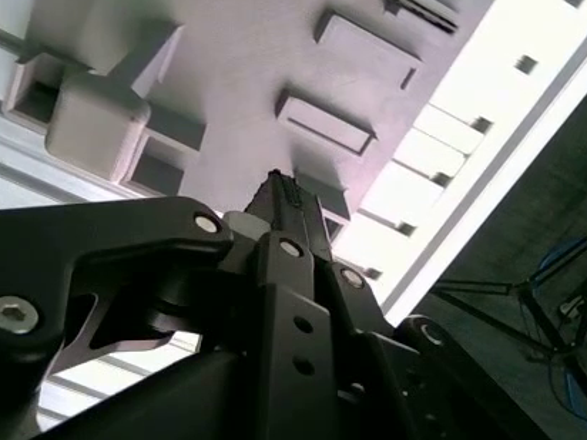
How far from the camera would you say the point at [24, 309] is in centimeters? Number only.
7.3
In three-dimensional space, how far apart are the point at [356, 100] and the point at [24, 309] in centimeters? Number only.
27.6
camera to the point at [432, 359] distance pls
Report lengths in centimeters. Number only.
11.2
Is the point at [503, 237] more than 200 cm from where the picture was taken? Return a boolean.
false
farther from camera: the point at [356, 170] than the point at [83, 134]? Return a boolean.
true
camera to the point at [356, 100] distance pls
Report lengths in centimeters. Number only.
32.8
